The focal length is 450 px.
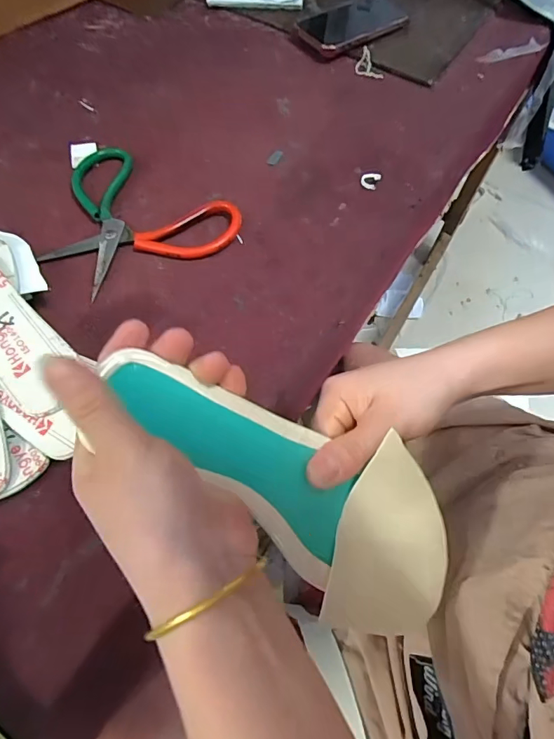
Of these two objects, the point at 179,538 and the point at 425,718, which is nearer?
the point at 179,538

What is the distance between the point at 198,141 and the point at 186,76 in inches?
4.76

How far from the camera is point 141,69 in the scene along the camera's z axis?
55.6 cm

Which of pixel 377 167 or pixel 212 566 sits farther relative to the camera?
pixel 377 167

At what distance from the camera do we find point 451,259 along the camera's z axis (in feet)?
4.21

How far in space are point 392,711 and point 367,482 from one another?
0.18m

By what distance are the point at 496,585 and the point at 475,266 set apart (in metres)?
1.19

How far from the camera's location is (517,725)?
0.24 meters

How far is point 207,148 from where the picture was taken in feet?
1.62

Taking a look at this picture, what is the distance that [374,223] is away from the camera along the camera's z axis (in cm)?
45.5

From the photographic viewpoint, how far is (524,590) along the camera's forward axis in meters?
0.27

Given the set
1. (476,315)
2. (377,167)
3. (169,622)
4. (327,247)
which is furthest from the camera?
(476,315)

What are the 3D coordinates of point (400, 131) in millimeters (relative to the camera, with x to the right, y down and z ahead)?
(138, -267, 508)

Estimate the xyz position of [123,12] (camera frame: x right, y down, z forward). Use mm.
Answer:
(-206, -480, 610)

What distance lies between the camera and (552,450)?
402 millimetres

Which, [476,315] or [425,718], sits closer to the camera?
[425,718]

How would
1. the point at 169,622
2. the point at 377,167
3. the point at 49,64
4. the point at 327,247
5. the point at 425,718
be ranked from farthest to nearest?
the point at 49,64
the point at 377,167
the point at 327,247
the point at 425,718
the point at 169,622

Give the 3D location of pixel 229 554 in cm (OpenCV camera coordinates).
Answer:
(-2.0, 8.0, 19.5)

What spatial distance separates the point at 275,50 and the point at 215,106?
0.14 meters

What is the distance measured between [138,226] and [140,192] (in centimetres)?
4.1

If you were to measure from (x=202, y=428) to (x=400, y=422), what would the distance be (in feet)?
0.37

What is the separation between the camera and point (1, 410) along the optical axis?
0.33 m

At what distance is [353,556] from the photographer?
25.6 centimetres
